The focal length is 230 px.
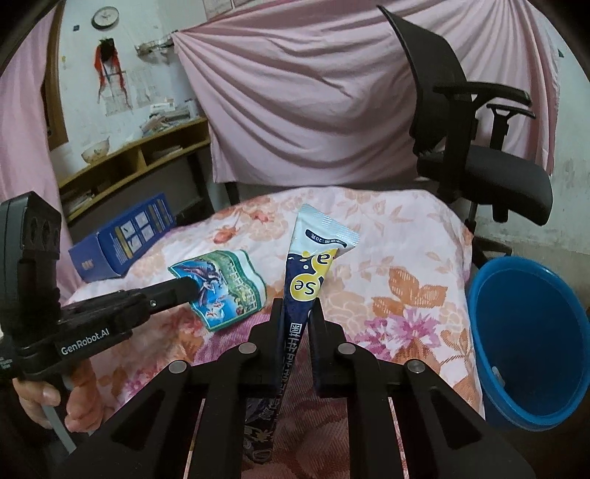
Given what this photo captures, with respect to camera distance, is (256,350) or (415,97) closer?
(256,350)

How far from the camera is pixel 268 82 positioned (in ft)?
2.833

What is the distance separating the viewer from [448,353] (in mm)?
117

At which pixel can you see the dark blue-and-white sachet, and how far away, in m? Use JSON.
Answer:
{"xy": [309, 268], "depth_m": 0.118}

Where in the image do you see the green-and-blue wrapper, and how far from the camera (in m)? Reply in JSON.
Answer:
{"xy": [221, 289], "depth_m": 0.174}

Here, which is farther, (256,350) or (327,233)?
(327,233)

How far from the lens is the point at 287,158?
106.0 centimetres

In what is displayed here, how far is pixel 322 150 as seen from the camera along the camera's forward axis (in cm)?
98.3

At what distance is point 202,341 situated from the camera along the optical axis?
164 mm

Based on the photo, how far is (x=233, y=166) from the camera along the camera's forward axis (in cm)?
121.4

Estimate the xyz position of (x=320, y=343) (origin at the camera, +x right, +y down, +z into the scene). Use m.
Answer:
(0.011, 0.039, 0.084)

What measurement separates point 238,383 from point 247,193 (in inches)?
55.61

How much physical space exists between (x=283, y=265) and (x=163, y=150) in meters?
1.088

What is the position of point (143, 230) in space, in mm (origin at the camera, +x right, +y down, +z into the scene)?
(-253, -26, 325)

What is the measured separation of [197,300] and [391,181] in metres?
1.017

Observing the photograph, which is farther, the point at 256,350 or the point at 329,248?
the point at 329,248

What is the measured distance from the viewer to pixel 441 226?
22.2 centimetres

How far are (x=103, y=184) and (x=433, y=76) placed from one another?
1.352 m

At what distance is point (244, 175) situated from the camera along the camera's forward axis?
1.225 m

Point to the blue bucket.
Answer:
(530, 332)

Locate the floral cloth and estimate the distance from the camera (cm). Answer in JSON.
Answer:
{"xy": [406, 258], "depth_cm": 20.1}
